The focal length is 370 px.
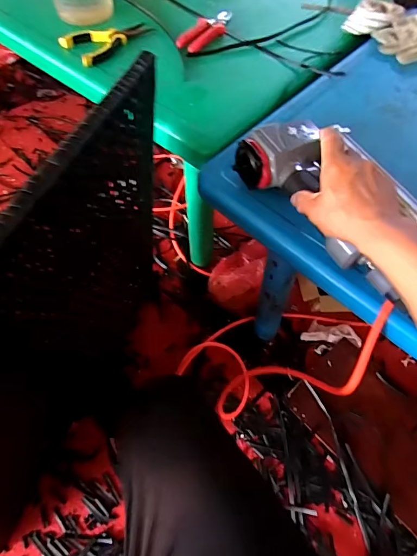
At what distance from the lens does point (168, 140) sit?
56.6cm

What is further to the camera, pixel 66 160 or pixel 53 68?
pixel 53 68

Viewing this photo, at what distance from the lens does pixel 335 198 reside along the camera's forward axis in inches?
13.40

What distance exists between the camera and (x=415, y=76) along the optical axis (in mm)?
614

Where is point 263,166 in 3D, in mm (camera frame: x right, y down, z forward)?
(63, -129, 432)

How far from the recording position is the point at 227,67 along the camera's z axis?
64.7cm

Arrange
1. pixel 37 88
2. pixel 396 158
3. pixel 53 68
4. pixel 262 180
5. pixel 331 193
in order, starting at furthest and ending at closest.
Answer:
pixel 37 88, pixel 53 68, pixel 396 158, pixel 262 180, pixel 331 193

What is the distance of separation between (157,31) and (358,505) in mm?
981

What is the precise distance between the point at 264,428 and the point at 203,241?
1.503ft

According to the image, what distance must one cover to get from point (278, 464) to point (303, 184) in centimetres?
59.4

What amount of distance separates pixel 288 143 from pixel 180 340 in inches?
23.26

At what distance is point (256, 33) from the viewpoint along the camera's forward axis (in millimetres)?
694

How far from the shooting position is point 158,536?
35.6 cm

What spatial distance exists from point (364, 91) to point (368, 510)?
76.1 centimetres

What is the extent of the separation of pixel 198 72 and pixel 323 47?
234 millimetres

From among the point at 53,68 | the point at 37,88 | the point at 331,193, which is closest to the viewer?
the point at 331,193

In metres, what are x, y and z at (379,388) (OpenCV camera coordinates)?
(0.384, 0.248, 0.841)

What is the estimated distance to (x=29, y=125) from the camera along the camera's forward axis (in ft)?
4.344

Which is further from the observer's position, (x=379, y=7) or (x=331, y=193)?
(x=379, y=7)

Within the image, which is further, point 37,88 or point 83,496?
point 37,88

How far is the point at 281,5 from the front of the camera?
2.466ft

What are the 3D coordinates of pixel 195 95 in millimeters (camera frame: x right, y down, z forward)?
(-20, -293, 602)

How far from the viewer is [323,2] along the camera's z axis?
2.525ft
